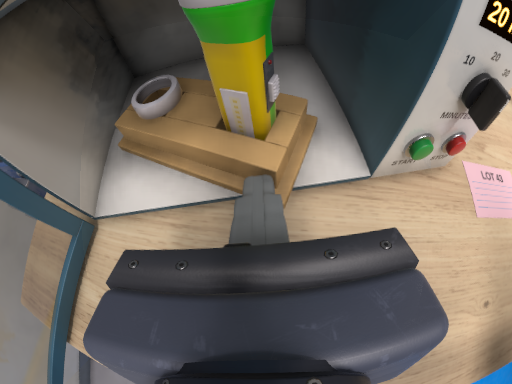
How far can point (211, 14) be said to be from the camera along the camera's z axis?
7.7cm

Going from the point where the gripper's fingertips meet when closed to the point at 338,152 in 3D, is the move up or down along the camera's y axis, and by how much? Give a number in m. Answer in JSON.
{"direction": "up", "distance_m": 0.034}

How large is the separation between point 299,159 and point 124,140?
0.193m

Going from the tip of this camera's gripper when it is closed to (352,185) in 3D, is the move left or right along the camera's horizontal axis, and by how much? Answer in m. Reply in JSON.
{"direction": "right", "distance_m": 0.089}

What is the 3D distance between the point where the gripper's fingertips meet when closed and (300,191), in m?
0.054

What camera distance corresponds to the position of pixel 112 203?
0.201 m

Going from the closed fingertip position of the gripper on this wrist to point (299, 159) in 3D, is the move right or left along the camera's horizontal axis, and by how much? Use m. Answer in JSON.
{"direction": "right", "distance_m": 0.035}

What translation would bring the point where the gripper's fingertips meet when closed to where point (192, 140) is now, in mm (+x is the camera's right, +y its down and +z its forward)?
(-53, -38, 7)

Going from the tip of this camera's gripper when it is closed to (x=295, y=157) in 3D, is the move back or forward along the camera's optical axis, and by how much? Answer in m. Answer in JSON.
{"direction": "forward", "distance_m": 0.024}

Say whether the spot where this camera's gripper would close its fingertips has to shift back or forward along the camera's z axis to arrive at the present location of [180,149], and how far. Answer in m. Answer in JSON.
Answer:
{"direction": "forward", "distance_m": 0.020}

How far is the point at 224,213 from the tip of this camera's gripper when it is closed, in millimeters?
53

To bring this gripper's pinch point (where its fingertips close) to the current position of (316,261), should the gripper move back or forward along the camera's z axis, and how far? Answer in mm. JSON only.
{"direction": "back", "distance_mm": 97}

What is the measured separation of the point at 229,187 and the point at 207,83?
0.359ft

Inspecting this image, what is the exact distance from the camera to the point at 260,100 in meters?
0.135

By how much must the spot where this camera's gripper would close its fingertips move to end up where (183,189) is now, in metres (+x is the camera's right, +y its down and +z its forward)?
(-0.069, 0.001, 0.035)

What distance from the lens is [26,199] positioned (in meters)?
0.112

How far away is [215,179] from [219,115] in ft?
0.179

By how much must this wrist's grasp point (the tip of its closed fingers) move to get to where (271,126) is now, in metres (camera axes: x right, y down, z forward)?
(0.010, -0.048, 0.007)

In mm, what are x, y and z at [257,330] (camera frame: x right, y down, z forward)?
(0, 34, 48)

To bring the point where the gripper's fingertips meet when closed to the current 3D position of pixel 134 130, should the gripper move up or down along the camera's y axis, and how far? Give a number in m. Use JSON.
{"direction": "up", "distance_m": 0.056}
